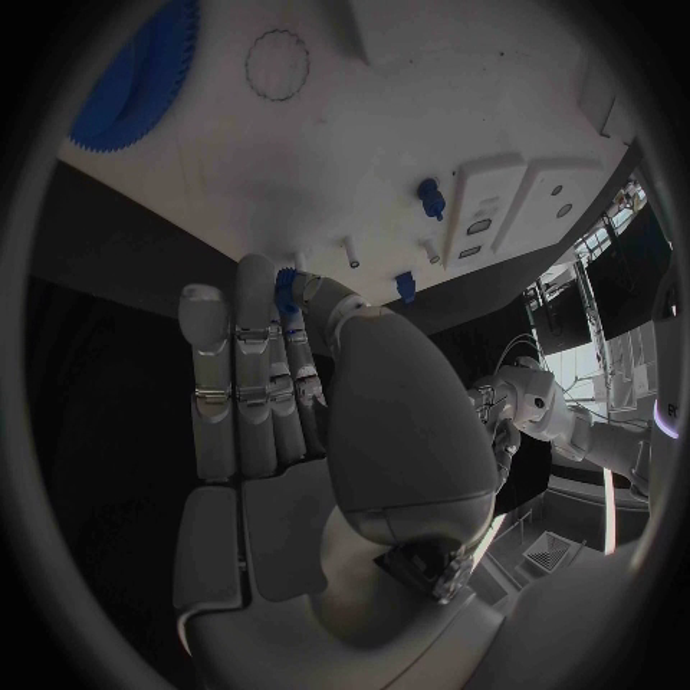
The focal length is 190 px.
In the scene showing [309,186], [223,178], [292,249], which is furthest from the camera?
[292,249]

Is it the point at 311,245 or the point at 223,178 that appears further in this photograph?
the point at 311,245

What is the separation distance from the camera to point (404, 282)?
0.654ft

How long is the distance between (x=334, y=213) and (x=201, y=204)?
0.080 metres

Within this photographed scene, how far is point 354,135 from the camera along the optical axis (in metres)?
0.071

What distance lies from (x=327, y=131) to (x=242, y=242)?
7.8 cm

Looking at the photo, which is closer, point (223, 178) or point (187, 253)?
point (223, 178)

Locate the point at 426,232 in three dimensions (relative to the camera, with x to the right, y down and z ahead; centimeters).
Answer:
(7.3, -7.6, 14.3)

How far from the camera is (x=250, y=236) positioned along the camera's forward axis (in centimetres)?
11.1

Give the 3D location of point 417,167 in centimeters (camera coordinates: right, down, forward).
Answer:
(4.5, -8.3, 8.9)

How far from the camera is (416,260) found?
183mm

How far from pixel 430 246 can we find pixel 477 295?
0.892 feet

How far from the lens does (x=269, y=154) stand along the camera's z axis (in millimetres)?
70

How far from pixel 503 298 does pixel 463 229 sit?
0.427 m

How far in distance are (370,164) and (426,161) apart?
0.034 metres

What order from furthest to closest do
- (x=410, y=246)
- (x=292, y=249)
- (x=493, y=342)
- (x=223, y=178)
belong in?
(x=493, y=342)
(x=410, y=246)
(x=292, y=249)
(x=223, y=178)

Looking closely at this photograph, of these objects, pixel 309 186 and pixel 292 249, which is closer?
pixel 309 186

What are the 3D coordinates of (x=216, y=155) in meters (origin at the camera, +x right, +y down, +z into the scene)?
(-0.056, -0.069, 0.060)

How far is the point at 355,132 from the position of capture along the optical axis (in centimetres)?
6.9

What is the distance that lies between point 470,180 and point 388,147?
0.195 ft

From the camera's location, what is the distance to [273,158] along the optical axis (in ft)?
0.237

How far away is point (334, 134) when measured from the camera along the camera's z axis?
6.9 centimetres

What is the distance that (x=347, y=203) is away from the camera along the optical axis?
4.24 inches
